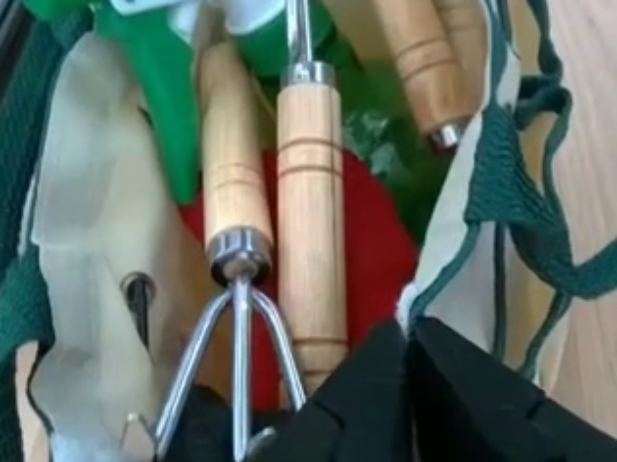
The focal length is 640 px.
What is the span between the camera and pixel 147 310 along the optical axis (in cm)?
14.9

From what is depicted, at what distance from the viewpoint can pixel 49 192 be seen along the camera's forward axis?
0.487 ft

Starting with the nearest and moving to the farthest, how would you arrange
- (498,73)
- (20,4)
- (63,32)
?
1. (498,73)
2. (63,32)
3. (20,4)

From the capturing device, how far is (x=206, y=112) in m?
0.165

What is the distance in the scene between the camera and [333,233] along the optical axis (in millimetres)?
144

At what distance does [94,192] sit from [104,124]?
1.9cm

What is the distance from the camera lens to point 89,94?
0.162 meters

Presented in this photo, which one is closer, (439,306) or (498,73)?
(439,306)

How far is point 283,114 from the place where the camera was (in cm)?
15.3

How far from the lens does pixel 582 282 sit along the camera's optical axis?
132 millimetres

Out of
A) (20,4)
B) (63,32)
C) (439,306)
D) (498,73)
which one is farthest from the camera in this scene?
(20,4)

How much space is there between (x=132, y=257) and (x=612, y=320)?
0.574 feet

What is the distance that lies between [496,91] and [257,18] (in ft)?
0.218

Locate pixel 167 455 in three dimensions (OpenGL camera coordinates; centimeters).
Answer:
(-2.8, -4.4, -12.7)

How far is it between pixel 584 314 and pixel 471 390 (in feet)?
0.592

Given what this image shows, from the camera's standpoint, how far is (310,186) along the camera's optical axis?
14.5cm

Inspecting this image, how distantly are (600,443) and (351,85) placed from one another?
0.132 m

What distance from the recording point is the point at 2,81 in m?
0.432

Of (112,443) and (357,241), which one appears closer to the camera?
(112,443)

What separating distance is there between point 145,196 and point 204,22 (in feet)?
0.156

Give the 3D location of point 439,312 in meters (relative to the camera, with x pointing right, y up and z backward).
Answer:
(0.024, -0.015, -0.115)

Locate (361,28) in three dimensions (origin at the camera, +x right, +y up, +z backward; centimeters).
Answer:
(1.5, 5.6, -17.3)
